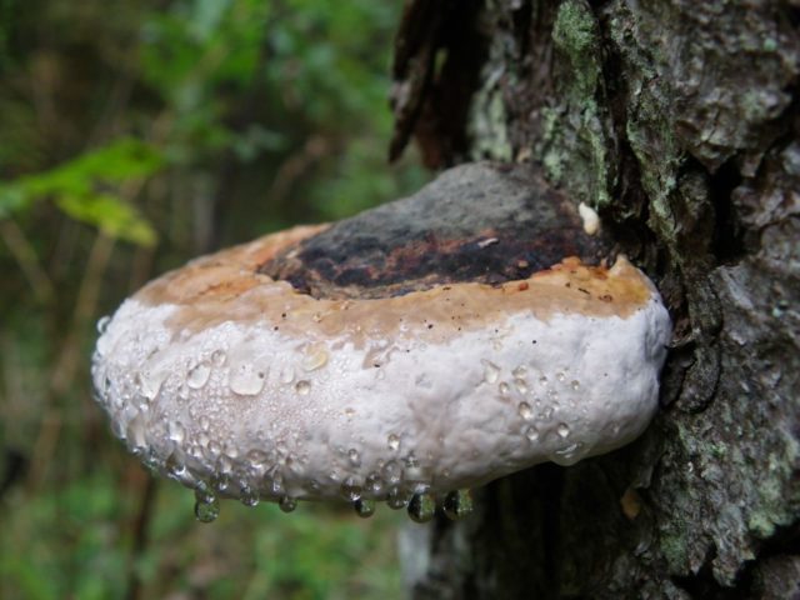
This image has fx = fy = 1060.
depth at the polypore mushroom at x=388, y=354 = 0.215 m
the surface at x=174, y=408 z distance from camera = 0.227 m
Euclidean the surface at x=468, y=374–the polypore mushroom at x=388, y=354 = 0.017 m
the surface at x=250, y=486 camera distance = 0.219 m
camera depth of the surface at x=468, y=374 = 0.212 m
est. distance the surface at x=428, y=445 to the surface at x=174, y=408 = 0.057 m
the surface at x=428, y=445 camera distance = 0.210 m
